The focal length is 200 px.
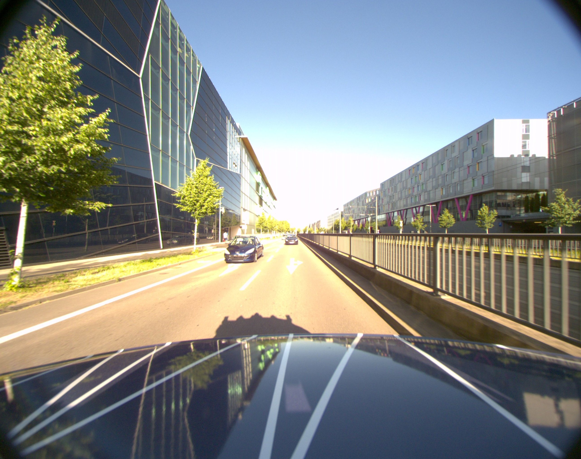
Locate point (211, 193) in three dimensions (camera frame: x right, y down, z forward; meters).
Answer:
(-6.08, -2.92, 15.47)

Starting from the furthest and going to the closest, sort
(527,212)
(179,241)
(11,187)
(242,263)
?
(527,212)
(179,241)
(242,263)
(11,187)

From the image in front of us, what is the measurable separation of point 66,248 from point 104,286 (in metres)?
6.66

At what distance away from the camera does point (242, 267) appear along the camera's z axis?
10.7m

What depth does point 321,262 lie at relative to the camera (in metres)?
11.2

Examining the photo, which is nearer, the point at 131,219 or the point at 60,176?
the point at 60,176

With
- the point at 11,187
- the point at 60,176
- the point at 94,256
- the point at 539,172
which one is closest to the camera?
the point at 11,187

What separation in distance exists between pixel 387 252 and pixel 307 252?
41.0 feet

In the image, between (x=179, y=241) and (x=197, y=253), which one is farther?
(x=179, y=241)

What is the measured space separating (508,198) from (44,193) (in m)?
73.9

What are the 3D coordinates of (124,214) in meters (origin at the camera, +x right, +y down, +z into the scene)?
(-11.59, -1.22, 14.15)

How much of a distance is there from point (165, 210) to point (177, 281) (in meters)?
13.7

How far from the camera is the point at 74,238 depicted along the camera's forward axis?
1095 centimetres

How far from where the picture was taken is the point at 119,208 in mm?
13777

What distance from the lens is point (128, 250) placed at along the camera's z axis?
47.5ft

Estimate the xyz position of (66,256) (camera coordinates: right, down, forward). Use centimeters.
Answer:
(-1166, 130, 1059)

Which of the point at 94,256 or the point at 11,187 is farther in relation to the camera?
the point at 94,256

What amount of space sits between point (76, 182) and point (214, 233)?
23.9 meters

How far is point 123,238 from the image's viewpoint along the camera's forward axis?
555 inches

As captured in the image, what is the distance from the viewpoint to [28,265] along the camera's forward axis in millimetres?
9034

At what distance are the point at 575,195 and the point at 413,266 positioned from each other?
52.6 metres

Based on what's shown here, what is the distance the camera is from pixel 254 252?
11.3 metres

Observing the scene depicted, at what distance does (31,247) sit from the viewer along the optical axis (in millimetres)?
9229
